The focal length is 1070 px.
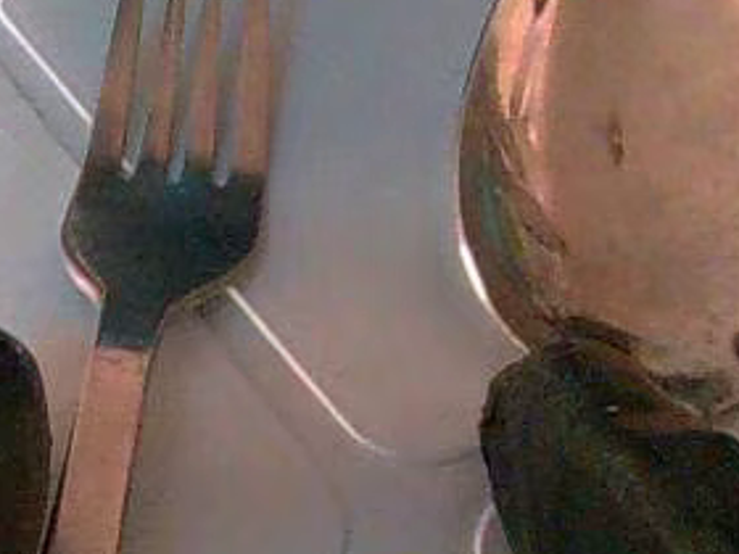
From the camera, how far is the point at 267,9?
0.491 feet

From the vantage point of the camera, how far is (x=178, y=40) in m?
0.143

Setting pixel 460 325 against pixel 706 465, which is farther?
pixel 460 325

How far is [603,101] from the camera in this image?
0.385 ft

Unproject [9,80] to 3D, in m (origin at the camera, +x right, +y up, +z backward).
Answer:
(-0.048, 0.026, -0.137)

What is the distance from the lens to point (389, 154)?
5.31 inches

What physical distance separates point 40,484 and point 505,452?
0.142 ft

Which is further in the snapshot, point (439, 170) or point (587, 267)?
point (439, 170)

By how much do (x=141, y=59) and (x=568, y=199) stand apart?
0.060 metres

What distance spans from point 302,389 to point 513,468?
23mm

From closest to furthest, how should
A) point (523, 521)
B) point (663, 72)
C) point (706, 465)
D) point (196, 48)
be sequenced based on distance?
point (706, 465) < point (523, 521) < point (663, 72) < point (196, 48)

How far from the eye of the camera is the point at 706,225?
11.9 centimetres

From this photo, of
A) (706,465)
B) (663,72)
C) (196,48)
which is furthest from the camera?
(196,48)

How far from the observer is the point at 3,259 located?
0.380ft

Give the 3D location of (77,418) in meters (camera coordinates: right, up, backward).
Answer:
(-0.029, -0.014, -0.102)

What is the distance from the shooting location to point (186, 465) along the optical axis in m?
0.104

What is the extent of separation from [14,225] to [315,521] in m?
0.050

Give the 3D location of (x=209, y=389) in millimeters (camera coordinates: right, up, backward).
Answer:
(-17, -12, -110)

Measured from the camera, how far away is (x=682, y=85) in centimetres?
12.1

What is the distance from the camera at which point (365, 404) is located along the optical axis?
110 mm

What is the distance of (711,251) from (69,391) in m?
0.068

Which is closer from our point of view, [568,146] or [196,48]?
[568,146]

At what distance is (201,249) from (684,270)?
0.051 meters
